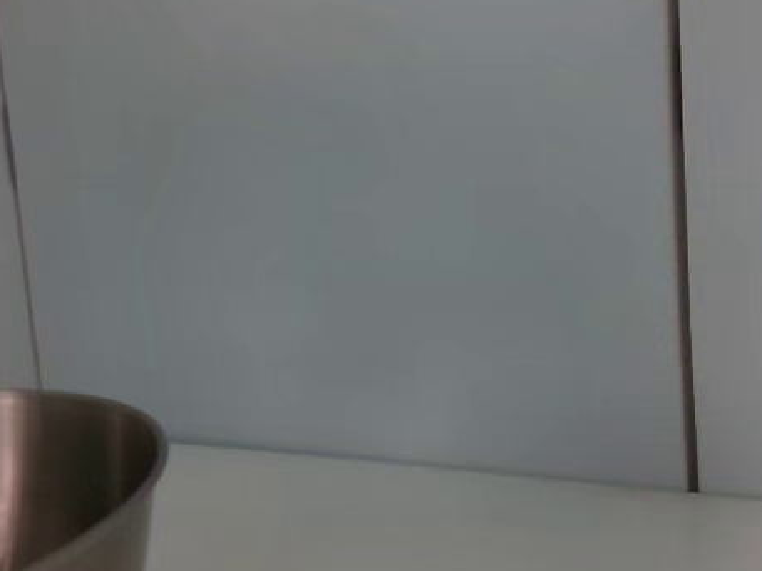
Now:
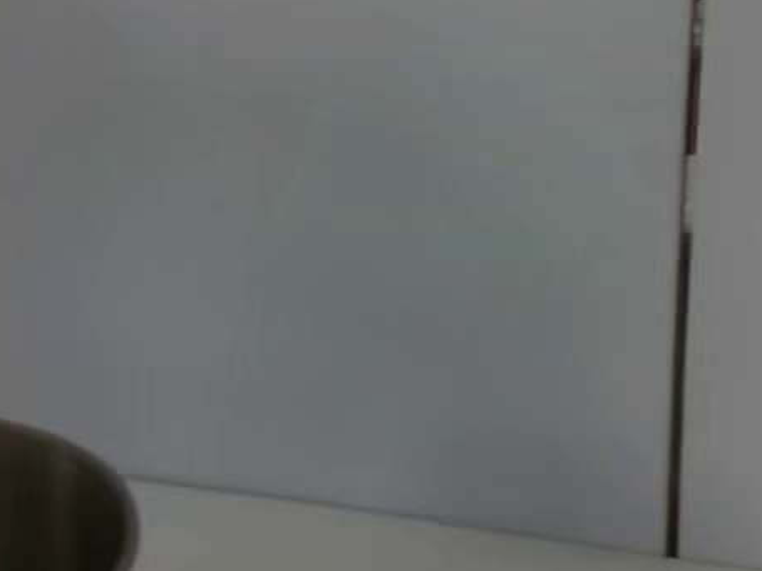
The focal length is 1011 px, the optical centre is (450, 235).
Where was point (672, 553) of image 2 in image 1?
[694, 488]
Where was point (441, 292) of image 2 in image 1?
[468, 269]
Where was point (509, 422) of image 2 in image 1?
[538, 380]
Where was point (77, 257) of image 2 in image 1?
[169, 263]
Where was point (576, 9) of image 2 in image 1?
[560, 8]
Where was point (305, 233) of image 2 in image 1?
[350, 227]
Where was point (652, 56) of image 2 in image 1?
[629, 43]
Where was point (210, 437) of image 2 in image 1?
[289, 410]
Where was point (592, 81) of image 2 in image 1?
[579, 70]
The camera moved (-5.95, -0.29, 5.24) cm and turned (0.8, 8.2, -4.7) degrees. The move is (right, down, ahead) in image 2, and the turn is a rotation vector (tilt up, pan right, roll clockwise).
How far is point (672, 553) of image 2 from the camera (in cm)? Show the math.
Same point in image 1: (694, 488)
Lens distortion: small
Without the rotation = (694, 488) rotated by (-0.8, -8.2, 4.7) degrees = (524, 510)
Parallax in x = 524 - 672 = -148 px
Pixels from centre = 524 - 450 = 74 px
Depth = (focal length * move right - pixels from centre * move ahead) / parallax = (1011 * (-5.95) - 74 * 5.24) / (-148) = (-6015.45 - 387.76) / (-148) = -6403.21 / (-148) = 43.3 cm
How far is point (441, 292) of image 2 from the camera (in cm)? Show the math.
Same point in image 1: (468, 269)
Lens distortion: small
Without the rotation = (468, 269) rotated by (-0.8, -8.2, 4.7) degrees = (319, 279)
Parallax in x = 319 - 441 = -122 px
Pixels from centre = 319 - 450 = -131 px
Depth = (focal length * move right - pixels from centre * move ahead) / parallax = (1011 * (-5.95) - (-131) * 5.24) / (-122) = (-6015.45 - (-686.44)) / (-122) = -5329.01 / (-122) = 43.7 cm
